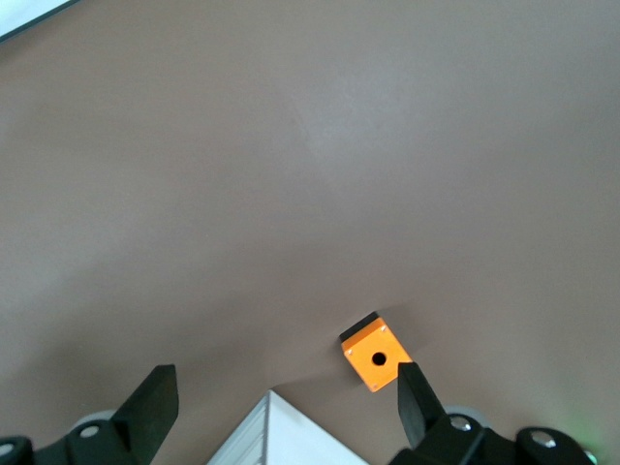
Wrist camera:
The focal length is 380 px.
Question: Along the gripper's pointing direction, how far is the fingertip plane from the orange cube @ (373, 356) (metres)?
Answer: 0.364 metres.

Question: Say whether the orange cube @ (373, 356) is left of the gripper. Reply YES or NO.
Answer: NO.

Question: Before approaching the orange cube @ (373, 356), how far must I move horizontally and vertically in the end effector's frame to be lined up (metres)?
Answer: Right: 0.103 metres / down: 0.161 metres.

